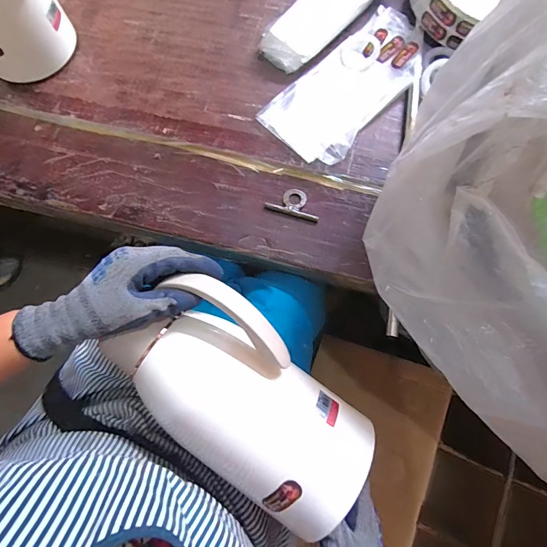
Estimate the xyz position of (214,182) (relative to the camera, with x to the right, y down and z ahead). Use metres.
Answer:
(-0.079, -0.122, 0.480)

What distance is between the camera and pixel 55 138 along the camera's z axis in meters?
0.493

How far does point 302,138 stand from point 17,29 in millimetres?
389

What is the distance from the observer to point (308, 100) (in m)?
0.511

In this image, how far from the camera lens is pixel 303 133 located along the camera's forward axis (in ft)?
1.644

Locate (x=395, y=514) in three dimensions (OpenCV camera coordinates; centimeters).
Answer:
(19.8, 39.0, 59.0)

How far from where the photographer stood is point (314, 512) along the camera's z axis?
33.0 cm

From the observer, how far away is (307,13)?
507mm

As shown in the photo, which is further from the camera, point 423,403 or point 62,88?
point 423,403

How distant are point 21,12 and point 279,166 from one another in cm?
37.0

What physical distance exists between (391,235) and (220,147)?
0.938ft

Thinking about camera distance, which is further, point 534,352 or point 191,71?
point 191,71

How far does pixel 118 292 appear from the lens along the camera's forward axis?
0.317 metres

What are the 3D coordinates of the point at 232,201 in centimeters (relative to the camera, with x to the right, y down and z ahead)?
(-5.4, -9.7, 47.9)

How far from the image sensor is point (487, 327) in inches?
11.38

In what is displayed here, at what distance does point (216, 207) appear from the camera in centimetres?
47.8

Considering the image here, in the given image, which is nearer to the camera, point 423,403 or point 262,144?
point 262,144

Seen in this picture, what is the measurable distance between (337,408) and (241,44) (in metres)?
0.522

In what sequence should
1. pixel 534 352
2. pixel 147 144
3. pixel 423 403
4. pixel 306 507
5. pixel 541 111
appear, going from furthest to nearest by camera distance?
pixel 423 403 > pixel 147 144 > pixel 306 507 > pixel 534 352 > pixel 541 111

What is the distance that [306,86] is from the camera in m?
0.517

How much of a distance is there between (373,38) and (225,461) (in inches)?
23.34

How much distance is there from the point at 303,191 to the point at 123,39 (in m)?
0.363

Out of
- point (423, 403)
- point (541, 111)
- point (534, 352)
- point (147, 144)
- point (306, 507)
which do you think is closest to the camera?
point (541, 111)
